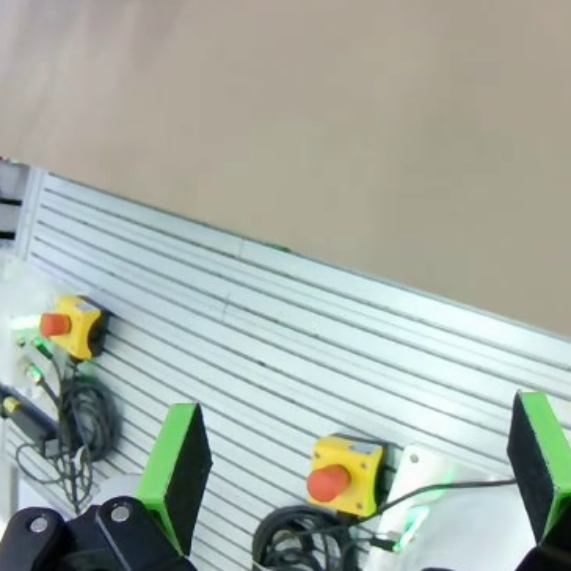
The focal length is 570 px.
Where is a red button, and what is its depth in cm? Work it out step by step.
Location: (327, 480)
Edge pixels: (308, 483), (349, 483)
Apparent size = 349 - 308 = 41 px
Physical size ≈ 4.4 cm
Distance from the camera = focal length · physical size / apparent size = 570 · 4.4 / 41 = 61.2 cm
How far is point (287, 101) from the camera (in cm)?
56.2
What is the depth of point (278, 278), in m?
0.715
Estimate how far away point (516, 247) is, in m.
0.464
